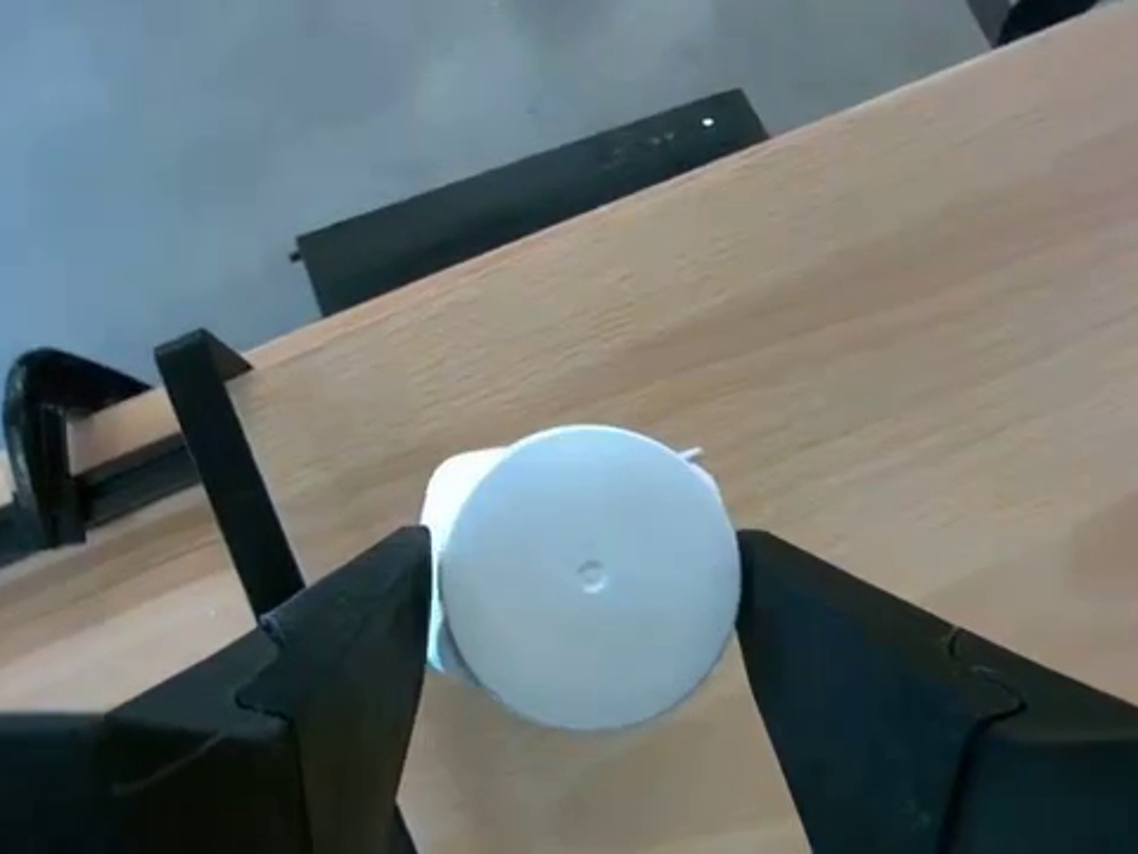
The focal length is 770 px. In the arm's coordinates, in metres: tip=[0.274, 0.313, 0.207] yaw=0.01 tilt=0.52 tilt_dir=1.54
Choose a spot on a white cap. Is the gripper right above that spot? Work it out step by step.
White cap: at (586, 556)
Spot straight below the gripper: (597, 568)
Offset right in the image ≈ -0.003 m
Offset up in the image ≈ 0.002 m
Image right, in the arm's axes = (cos(yaw), sin(yaw)) = (cos(0.01), sin(0.01)) = (1.000, 0.010)
Image up, in the arm's axes = (-sin(yaw), cos(yaw)) = (-0.010, 1.000)
Move = offset right * image right + offset up * image up = -0.003 * (1.000, 0.010) + 0.002 * (-0.010, 1.000) = (-0.003, 0.002) m
New position = tip + move = (0.274, 0.313) + (-0.003, 0.002) = (0.271, 0.315) m
Distance to move = sqrt((-0.003)^2 + 0.002^2) = 0.004 m
Lined up (within 0.02 m)? 0.004 < 0.02, so yes
